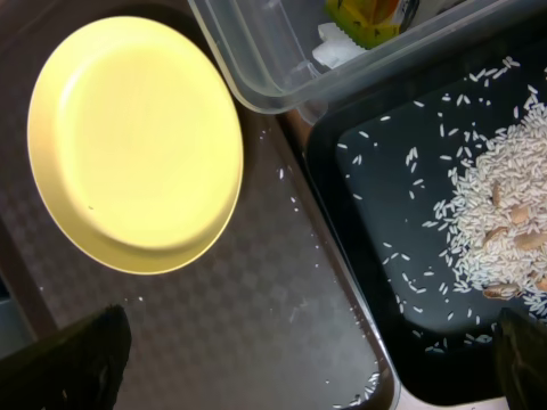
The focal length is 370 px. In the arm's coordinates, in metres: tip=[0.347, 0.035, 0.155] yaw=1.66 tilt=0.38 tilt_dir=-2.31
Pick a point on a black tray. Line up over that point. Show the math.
Black tray: at (448, 379)
Going straight down, the gripper lands at: (369, 220)
Error right in the picture ≈ 0.057 m
Error up in the picture ≈ -0.105 m
Picture right, in the arm's axes = (cos(yaw), sin(yaw)) = (cos(1.66), sin(1.66)) = (-0.089, 0.996)
Picture up, in the arm's axes = (-sin(yaw), cos(yaw)) = (-0.996, -0.089)
Move = error right * picture right + error up * picture up = 0.057 * (-0.089, 0.996) + (-0.105) * (-0.996, -0.089) = (0.100, 0.066) m
New position = tip + move = (0.347, 0.035) + (0.100, 0.066) = (0.447, 0.101) m
Distance to move = sqrt(0.100^2 + 0.066^2) = 0.120 m
Lined up before the move (within 0.02 m)? 0.120 >= 0.02, so no
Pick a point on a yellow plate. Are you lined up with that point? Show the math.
Yellow plate: at (136, 157)
Going straight down, the gripper lands at: (369, 220)
Error right in the picture ≈ -0.181 m
Error up in the picture ≈ 0.039 m
Picture right, in the arm's axes = (cos(yaw), sin(yaw)) = (cos(1.66), sin(1.66)) = (-0.089, 0.996)
Picture up, in the arm's axes = (-sin(yaw), cos(yaw)) = (-0.996, -0.089)
Move = error right * picture right + error up * picture up = -0.181 * (-0.089, 0.996) + 0.039 * (-0.996, -0.089) = (-0.023, -0.184) m
New position = tip + move = (0.347, 0.035) + (-0.023, -0.184) = (0.324, -0.149) m
Distance to move = sqrt((-0.023)^2 + (-0.184)^2) = 0.185 m
Lined up (within 0.02 m)? 0.185 >= 0.02, so no
